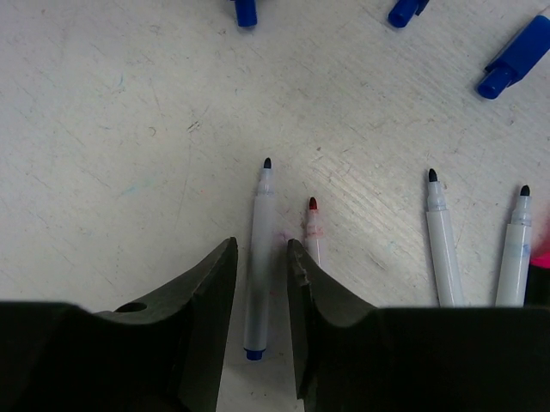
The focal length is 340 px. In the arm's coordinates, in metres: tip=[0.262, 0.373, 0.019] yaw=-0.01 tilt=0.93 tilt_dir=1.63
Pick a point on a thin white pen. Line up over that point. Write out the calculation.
Thin white pen: at (259, 282)
Going straight down, the gripper lands at: (261, 248)
Offset right in the picture: about 0.000 m
Offset up in the picture: about -0.015 m
Picture right, in the arm's axes = (cos(yaw), sin(yaw)) = (cos(-0.01), sin(-0.01)) = (1.000, -0.010)
Picture up, in the arm's axes = (-sin(yaw), cos(yaw)) = (0.010, 1.000)
Move = offset right * picture right + offset up * picture up = 0.000 * (1.000, -0.010) + (-0.015) * (0.010, 1.000) = (0.000, -0.015) m
Goal = tip + move = (0.262, 0.373) + (0.000, -0.015) = (0.262, 0.358) m
Length of the move = sqrt(0.000^2 + (-0.015)^2) = 0.015 m
Lined up before moving (within 0.02 m)? 0.015 < 0.02, so yes
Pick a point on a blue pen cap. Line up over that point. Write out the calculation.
Blue pen cap: at (518, 57)
Going straight down, the gripper lands at: (261, 248)
Offset right in the picture: about 0.104 m
Offset up in the picture: about 0.078 m
Picture right, in the arm's axes = (cos(yaw), sin(yaw)) = (cos(-0.01), sin(-0.01)) = (1.000, -0.010)
Picture up, in the arm's axes = (-sin(yaw), cos(yaw)) = (0.010, 1.000)
Move = offset right * picture right + offset up * picture up = 0.104 * (1.000, -0.010) + 0.078 * (0.010, 1.000) = (0.105, 0.077) m
Goal = tip + move = (0.262, 0.373) + (0.105, 0.077) = (0.367, 0.450) m
Length of the move = sqrt(0.105^2 + 0.077^2) = 0.130 m
Lined up before moving (within 0.02 m)? 0.130 >= 0.02, so no
